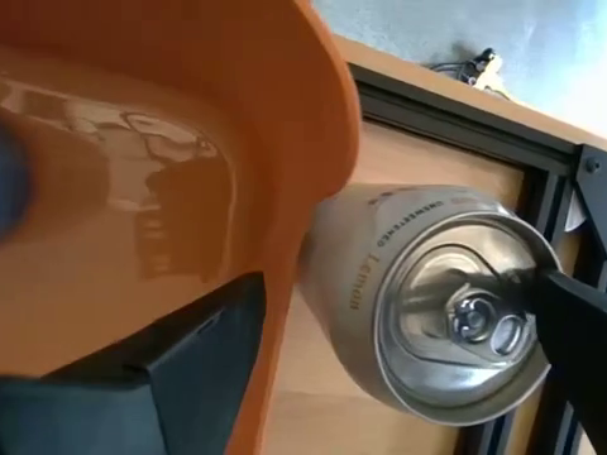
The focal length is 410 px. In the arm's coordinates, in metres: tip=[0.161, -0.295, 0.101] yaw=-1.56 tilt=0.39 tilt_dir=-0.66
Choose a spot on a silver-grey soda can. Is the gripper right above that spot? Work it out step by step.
Silver-grey soda can: at (421, 257)
Going straight down, the gripper lands at: (402, 296)
Offset right in the picture ≈ 0.001 m
Offset up in the picture ≈ 0.012 m
Picture right, in the arm's axes = (cos(yaw), sin(yaw)) = (cos(-1.56), sin(-1.56)) = (0.011, -1.000)
Picture up, in the arm's axes = (-sin(yaw), cos(yaw)) = (1.000, 0.011)
Move = offset right * picture right + offset up * picture up = 0.001 * (0.011, -1.000) + 0.012 * (1.000, 0.011) = (0.012, -0.001) m
Goal = tip + move = (0.161, -0.295) + (0.012, -0.001) = (0.173, -0.296) m
Length of the move = sqrt(0.012^2 + (-0.001)^2) = 0.012 m
Lined up (within 0.02 m)? 0.012 < 0.02, so yes
